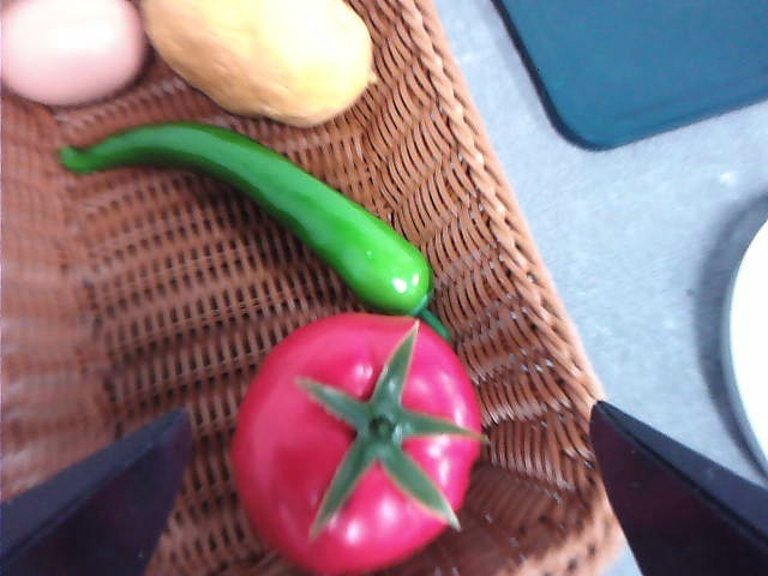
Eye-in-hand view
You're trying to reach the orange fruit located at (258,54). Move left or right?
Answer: left
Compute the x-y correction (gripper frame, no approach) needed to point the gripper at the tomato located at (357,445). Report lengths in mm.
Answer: 11 millimeters left and 24 millimeters down
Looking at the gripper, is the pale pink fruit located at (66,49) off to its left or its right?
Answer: left
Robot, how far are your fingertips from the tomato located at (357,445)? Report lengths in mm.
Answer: about 35 millimeters
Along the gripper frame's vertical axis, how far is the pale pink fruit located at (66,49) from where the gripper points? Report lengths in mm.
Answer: 84 millimeters up
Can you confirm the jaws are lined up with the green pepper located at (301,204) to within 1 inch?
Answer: no
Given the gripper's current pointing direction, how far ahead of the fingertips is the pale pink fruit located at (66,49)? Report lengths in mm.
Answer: about 126 millimeters
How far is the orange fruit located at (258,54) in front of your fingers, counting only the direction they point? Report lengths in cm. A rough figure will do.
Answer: about 12 centimeters
